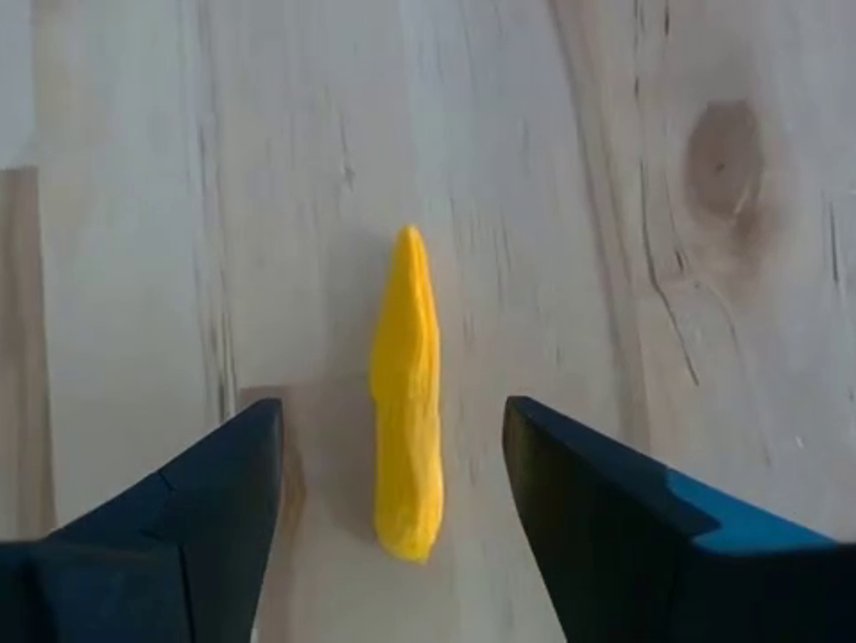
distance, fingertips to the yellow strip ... 0.9 cm
